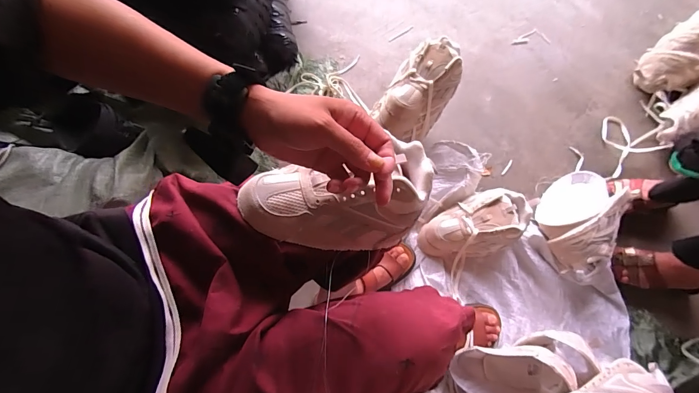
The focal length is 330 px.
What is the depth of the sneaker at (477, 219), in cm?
81.5
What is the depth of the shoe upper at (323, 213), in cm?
40.1
